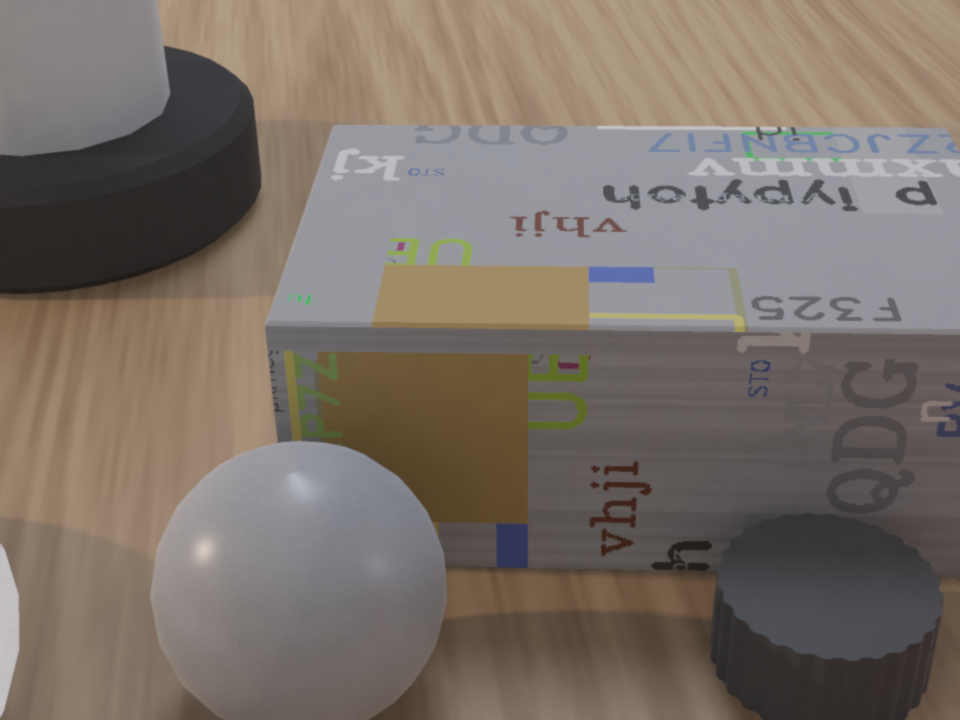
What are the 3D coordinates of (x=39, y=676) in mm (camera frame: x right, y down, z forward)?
(-92, 66, 304)

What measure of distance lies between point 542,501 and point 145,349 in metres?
0.147

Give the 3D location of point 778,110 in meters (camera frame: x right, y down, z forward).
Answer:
(0.113, -0.094, 0.551)

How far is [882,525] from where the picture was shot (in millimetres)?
318

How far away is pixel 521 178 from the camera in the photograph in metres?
0.354

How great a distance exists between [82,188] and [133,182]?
0.015 m

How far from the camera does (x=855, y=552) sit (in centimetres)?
30.2

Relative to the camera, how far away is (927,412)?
0.990 feet

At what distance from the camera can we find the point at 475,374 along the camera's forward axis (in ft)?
0.992

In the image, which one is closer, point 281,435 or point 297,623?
point 297,623

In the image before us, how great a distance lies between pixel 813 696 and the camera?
282 millimetres

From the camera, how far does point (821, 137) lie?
372 millimetres

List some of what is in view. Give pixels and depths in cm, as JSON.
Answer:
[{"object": "cap", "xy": [824, 620], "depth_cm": 28.4}]

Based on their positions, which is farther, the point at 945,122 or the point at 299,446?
the point at 945,122

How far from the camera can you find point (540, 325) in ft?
0.971

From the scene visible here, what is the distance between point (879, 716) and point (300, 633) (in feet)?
0.380

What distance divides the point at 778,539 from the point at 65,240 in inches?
9.22

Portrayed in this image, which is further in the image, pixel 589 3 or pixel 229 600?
pixel 589 3
